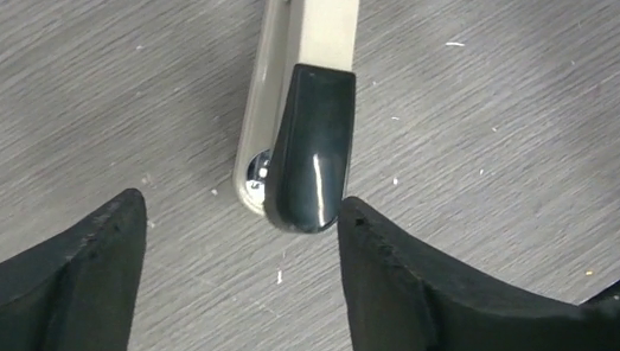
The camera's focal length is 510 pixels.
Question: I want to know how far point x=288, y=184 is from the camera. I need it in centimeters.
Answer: 19.0 centimeters

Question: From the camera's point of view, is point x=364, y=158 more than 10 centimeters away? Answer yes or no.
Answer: yes

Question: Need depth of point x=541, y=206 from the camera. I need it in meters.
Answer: 0.305 meters

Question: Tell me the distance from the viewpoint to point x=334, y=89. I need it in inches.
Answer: 7.7 inches

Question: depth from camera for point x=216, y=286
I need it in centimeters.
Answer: 26.2 centimeters

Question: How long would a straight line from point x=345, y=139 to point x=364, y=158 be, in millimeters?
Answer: 75 millimeters

